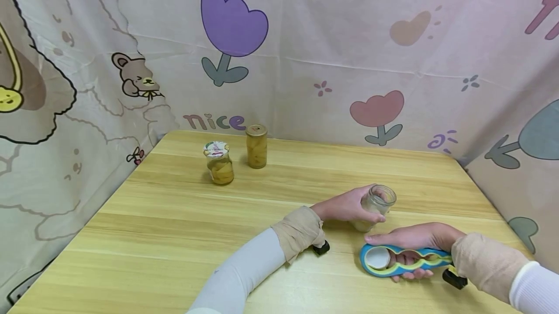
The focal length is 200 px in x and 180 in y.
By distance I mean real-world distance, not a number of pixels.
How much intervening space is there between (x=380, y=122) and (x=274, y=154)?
34.6cm

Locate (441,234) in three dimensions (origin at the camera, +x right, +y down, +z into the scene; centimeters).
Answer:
(27.1, 15.1, 35.0)

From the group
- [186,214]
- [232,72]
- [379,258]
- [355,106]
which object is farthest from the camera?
[355,106]

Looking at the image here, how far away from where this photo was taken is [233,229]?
17.96 inches

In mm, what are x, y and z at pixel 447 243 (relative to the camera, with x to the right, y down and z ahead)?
(281, 168, 349)

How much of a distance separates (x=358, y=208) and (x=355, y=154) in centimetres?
29.9

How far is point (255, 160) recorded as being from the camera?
22.63 inches

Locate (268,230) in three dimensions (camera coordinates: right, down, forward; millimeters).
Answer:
(-31, 158, 385)

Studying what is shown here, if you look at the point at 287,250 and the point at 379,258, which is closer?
the point at 287,250

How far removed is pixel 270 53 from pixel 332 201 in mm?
407

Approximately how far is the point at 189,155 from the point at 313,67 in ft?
1.488

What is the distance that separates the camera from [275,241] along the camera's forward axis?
364 mm

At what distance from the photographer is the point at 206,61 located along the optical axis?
506mm

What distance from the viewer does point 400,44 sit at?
44.8 cm

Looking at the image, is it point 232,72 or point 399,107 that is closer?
point 232,72

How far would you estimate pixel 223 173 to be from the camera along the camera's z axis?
513 millimetres

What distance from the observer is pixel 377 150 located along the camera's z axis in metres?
0.697

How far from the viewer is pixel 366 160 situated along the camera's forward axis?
64.6 centimetres

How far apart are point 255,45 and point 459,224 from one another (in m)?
0.687

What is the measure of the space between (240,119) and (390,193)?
48.3 cm

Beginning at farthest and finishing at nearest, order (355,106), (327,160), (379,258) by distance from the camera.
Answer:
(327,160), (355,106), (379,258)

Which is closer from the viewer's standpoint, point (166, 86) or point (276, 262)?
point (276, 262)

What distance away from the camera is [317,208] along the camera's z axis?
430mm
